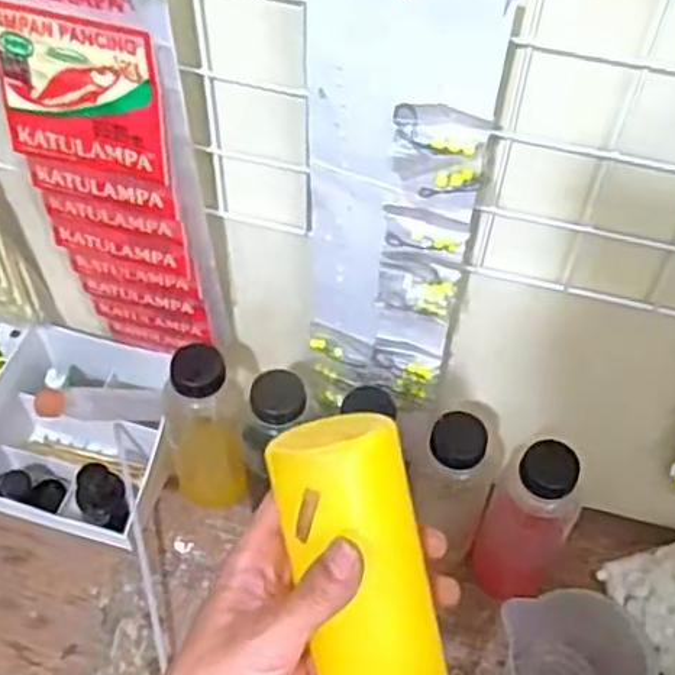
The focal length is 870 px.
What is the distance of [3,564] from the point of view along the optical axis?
75.3 cm

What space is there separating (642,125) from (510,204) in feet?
0.297

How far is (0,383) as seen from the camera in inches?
29.45

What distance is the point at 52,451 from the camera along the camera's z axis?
0.812 meters

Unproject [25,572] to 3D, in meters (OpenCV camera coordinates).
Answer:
(-0.266, 0.201, 0.748)

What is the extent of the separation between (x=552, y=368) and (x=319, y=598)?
1.235 feet

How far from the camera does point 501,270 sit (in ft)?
1.882

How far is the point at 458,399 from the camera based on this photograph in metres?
0.712

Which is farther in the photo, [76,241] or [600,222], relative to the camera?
[76,241]

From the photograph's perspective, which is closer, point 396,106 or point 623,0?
point 623,0

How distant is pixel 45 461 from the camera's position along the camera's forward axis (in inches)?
31.26

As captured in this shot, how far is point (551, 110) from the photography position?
1.535ft

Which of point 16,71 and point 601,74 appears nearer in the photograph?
point 601,74

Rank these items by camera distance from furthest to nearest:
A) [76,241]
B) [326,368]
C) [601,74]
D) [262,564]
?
[326,368], [76,241], [601,74], [262,564]

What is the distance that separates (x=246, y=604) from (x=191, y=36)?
304mm

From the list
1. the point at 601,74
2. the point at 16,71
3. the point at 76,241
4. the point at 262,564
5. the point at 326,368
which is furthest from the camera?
the point at 326,368

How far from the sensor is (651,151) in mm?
474

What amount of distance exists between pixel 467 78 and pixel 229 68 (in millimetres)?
154

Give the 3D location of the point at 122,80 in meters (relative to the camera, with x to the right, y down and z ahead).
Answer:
(-0.117, -0.140, 0.482)

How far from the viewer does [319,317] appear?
0.651m

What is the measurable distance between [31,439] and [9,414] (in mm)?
56

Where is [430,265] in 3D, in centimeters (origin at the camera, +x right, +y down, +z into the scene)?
(5.8, -4.4, 53.9)

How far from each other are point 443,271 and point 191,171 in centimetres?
16.6
